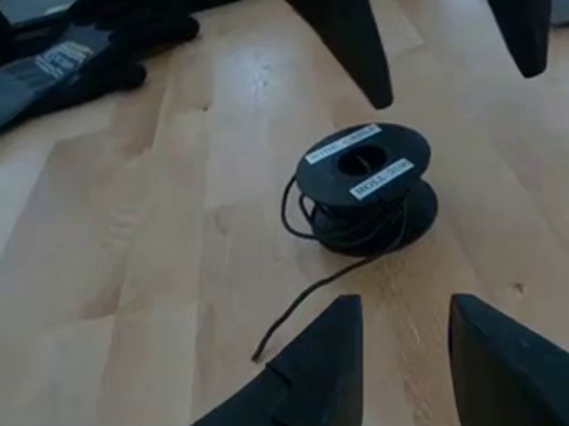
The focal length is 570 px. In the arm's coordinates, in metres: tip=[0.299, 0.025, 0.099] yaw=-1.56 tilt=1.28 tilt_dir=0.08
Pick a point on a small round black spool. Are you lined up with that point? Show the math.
Small round black spool: pixel (365, 192)
Where the gripper would land if lowered straight down: below the image
Error right in the image ≈ -0.019 m
Error up in the image ≈ 0.140 m
Image right, in the arm's axes = (cos(yaw), sin(yaw)) = (cos(-1.56), sin(-1.56)) = (0.011, -1.000)
Image up, in the arm's axes = (-sin(yaw), cos(yaw)) = (1.000, 0.011)
Move = error right · image right + error up · image up = -0.019 · (0.011, -1.000) + 0.140 · (1.000, 0.011) = (0.140, 0.021) m
Goal = tip + move = (0.299, 0.025) + (0.140, 0.021) = (0.439, 0.046) m
Length of the move = √(0.140² + 0.021²) = 0.142 m
Lined up (within 0.02 m)? 0.142 ≥ 0.02, so no
